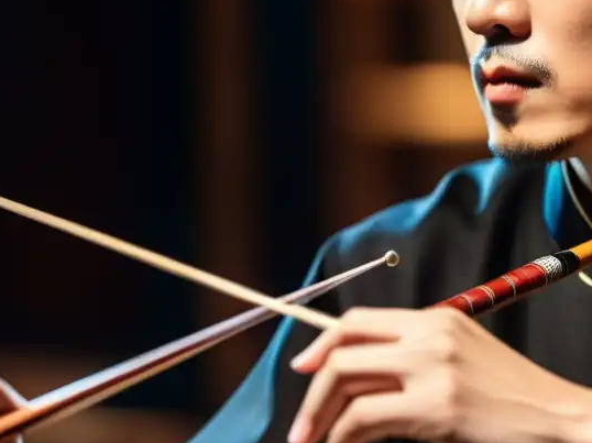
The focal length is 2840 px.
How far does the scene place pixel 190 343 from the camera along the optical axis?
6.87 feet

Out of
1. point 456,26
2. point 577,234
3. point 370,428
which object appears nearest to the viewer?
point 370,428

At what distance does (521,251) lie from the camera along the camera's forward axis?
9.66 feet

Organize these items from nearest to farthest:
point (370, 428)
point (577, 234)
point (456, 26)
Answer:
point (370, 428), point (577, 234), point (456, 26)

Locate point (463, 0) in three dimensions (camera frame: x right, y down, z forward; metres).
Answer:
(0.15, -0.20, 2.55)

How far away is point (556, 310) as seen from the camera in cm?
286

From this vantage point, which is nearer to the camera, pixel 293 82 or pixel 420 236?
pixel 420 236

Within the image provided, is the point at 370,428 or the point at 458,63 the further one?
the point at 458,63

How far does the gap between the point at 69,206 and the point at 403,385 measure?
4.66 m

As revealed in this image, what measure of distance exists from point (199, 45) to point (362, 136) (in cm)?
49

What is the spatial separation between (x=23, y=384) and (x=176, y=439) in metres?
0.43

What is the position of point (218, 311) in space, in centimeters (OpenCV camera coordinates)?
(-16, 19, 597)

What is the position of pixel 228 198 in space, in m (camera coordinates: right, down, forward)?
(-0.14, -0.05, 6.00)

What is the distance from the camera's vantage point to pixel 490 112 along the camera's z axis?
2519 millimetres

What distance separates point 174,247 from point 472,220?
3241mm

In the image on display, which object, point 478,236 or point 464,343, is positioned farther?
point 478,236

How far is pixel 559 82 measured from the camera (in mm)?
2454

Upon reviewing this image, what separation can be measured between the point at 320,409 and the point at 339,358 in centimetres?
4

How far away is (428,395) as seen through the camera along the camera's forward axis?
6.15ft

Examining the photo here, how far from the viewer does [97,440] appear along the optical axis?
20.2ft

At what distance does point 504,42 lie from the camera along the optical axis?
8.16 ft

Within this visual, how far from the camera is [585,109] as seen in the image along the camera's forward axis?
2461mm

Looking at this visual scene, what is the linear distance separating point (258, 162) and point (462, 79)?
526 millimetres
